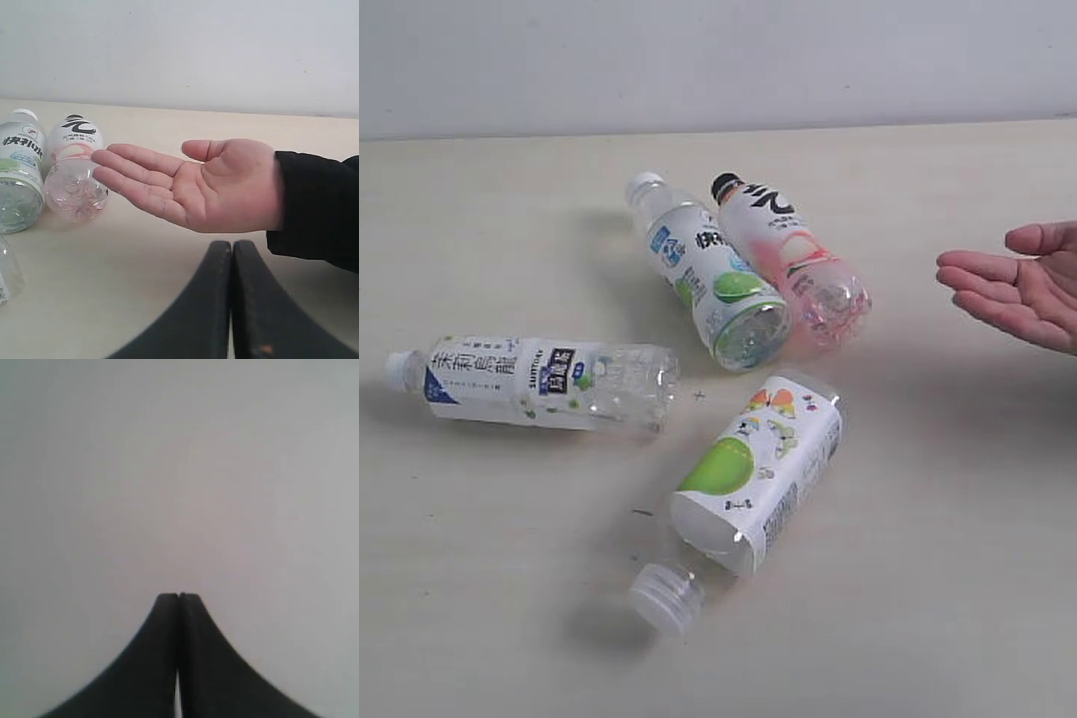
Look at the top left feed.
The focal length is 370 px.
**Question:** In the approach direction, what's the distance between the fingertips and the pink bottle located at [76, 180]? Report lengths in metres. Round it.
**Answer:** 0.26 metres

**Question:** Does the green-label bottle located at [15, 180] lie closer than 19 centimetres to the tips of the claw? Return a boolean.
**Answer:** false

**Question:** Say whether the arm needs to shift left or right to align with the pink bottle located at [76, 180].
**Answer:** left

